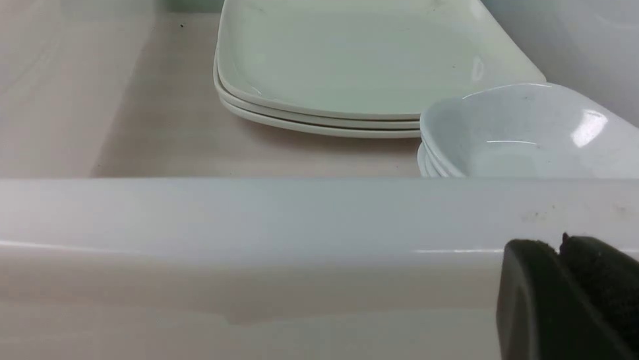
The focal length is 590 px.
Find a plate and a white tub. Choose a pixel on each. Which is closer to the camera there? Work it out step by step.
Plate: pixel (343, 51), depth ≈ 50.2 cm
White tub: pixel (233, 266), depth ≈ 13.1 cm
Compare the depths: 13.1 < 50.2
Closer to the camera: white tub
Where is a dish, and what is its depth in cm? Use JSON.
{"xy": [528, 131], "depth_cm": 38.0}
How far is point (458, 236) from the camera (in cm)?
13.7
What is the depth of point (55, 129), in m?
0.336
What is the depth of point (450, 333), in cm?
15.0
